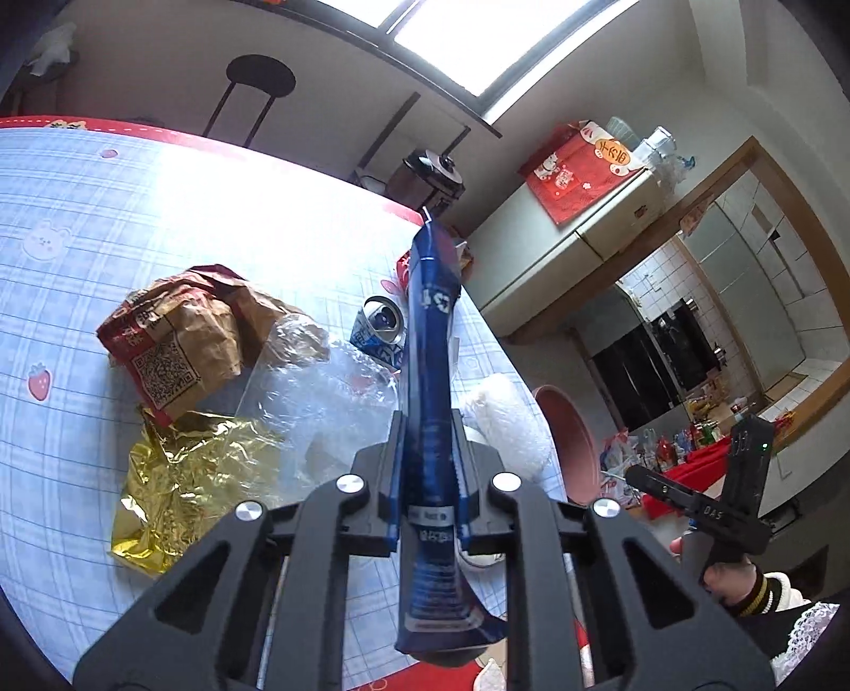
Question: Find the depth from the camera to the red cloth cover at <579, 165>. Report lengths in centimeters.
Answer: The red cloth cover at <579, 165> sits 134.3cm from the camera.

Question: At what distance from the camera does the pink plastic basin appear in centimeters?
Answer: The depth of the pink plastic basin is 64.0cm.

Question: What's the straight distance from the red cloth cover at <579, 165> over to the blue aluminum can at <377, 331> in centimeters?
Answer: The real-world distance between the red cloth cover at <579, 165> and the blue aluminum can at <377, 331> is approximately 157.1cm.

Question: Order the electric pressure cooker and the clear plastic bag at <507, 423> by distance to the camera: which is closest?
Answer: Of the electric pressure cooker and the clear plastic bag at <507, 423>, the one in front from the camera's view is the clear plastic bag.

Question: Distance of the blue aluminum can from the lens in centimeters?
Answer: Looking through the camera, the blue aluminum can is about 32.7cm away.

